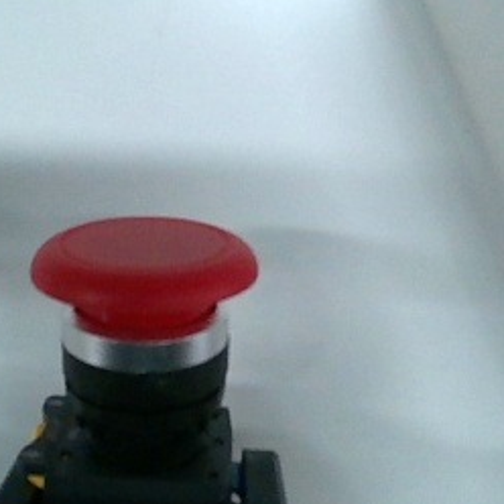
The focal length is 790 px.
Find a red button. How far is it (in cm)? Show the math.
Pixel: (143, 279)
Endpoints: (33, 279), (255, 279)
Apparent size = 255 − 33 = 222 px
Real size ≈ 3.8 cm
Depth = focal length × real size ÷ apparent size = 790 × 3.8 ÷ 222 = 13.5 cm
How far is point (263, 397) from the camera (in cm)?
20.6
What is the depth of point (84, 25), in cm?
19.3
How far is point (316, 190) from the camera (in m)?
0.201
